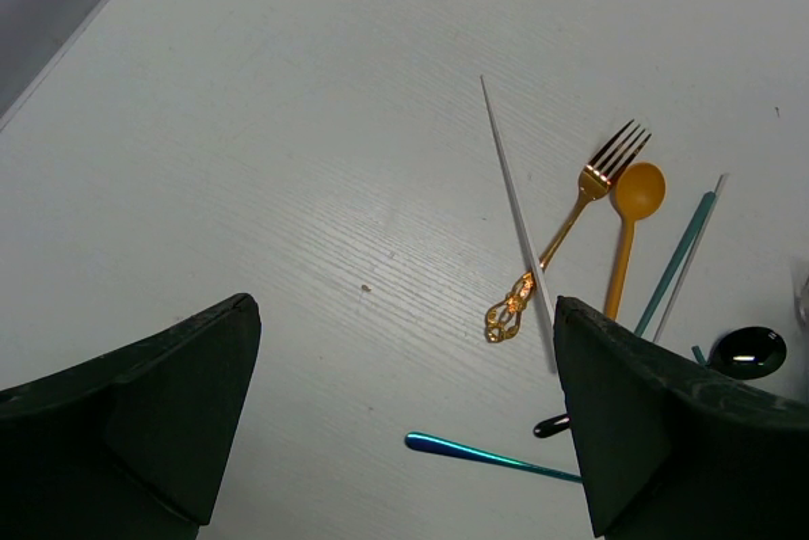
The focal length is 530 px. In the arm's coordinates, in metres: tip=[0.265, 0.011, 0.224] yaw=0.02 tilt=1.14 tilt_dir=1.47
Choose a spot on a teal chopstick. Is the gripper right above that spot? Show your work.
Teal chopstick: at (706, 204)
Spot straight below the gripper: (331, 347)
Error right in the image ≈ 0.301 m
Error up in the image ≈ 0.122 m
Image right, in the arm's axes = (cos(yaw), sin(yaw)) = (cos(0.02), sin(0.02)) = (1.000, 0.020)
Image up, in the arm's axes = (-sin(yaw), cos(yaw)) = (-0.020, 1.000)
Move = error right × image right + error up × image up = 0.301 × (1.000, 0.020) + 0.122 × (-0.020, 1.000) = (0.299, 0.128) m
New position = tip + move = (0.265, 0.011) + (0.299, 0.128) = (0.564, 0.139) m
Length of the move = √(0.299² + 0.128²) = 0.325 m
Lined up (within 0.02 m)? 0.325 ≥ 0.02, so no
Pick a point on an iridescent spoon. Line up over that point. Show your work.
Iridescent spoon: at (426, 444)
Spot straight below the gripper: (331, 347)
Error right in the image ≈ 0.065 m
Error up in the image ≈ -0.062 m
Image right, in the arm's axes = (cos(yaw), sin(yaw)) = (cos(0.02), sin(0.02)) = (1.000, 0.020)
Image up, in the arm's axes = (-sin(yaw), cos(yaw)) = (-0.020, 1.000)
Move = error right × image right + error up × image up = 0.065 × (1.000, 0.020) + (-0.062) × (-0.020, 1.000) = (0.066, -0.061) m
New position = tip + move = (0.265, 0.011) + (0.066, -0.061) = (0.331, -0.050) m
Length of the move = √(0.066² + (-0.061)²) = 0.090 m
Already lined up (within 0.02 m)? 0.090 ≥ 0.02, so no
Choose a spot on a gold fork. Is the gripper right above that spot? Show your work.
Gold fork: at (606, 166)
Spot straight below the gripper: (331, 347)
Error right in the image ≈ 0.206 m
Error up in the image ≈ 0.144 m
Image right, in the arm's axes = (cos(yaw), sin(yaw)) = (cos(0.02), sin(0.02)) = (1.000, 0.020)
Image up, in the arm's axes = (-sin(yaw), cos(yaw)) = (-0.020, 1.000)
Move = error right × image right + error up × image up = 0.206 × (1.000, 0.020) + 0.144 × (-0.020, 1.000) = (0.203, 0.148) m
New position = tip + move = (0.265, 0.011) + (0.203, 0.148) = (0.468, 0.159) m
Length of the move = √(0.203² + 0.148²) = 0.251 m
Lined up (within 0.02 m)? 0.251 ≥ 0.02, so no
